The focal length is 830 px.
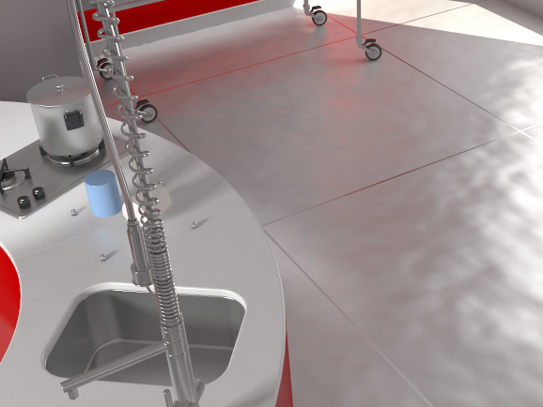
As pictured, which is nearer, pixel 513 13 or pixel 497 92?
pixel 497 92

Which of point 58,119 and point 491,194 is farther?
point 491,194

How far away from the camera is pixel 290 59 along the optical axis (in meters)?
5.10

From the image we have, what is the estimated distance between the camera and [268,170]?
4.07 metres

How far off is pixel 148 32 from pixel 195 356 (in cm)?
371

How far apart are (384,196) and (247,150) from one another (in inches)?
31.6

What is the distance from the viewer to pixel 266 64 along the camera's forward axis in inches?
200

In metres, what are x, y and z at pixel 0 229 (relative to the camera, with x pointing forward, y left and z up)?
(2.24, 0.71, -0.07)

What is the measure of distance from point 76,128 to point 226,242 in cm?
61

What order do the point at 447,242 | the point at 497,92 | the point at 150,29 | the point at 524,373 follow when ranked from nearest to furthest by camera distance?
the point at 524,373 < the point at 447,242 < the point at 497,92 < the point at 150,29

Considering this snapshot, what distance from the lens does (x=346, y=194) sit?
3845 millimetres

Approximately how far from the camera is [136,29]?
5.38m

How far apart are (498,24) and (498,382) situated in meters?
3.16

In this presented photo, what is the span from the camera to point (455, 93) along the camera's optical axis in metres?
4.61

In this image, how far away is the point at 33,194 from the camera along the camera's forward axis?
2.33 metres

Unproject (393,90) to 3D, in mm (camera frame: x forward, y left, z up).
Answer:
(4681, -684, 634)

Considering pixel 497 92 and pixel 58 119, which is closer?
pixel 58 119

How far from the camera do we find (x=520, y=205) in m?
3.67

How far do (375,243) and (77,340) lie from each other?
1.78m

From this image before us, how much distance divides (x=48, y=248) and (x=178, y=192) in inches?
15.1

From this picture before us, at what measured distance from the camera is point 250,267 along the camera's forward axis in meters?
2.03

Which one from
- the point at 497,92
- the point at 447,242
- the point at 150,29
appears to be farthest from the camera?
the point at 150,29

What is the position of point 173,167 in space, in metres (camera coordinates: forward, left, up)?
(2.44, 0.28, 0.10)
